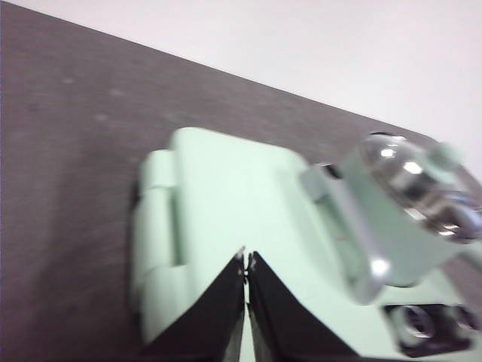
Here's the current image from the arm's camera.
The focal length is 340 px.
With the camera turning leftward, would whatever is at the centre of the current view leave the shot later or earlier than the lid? later
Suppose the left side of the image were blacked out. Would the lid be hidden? no
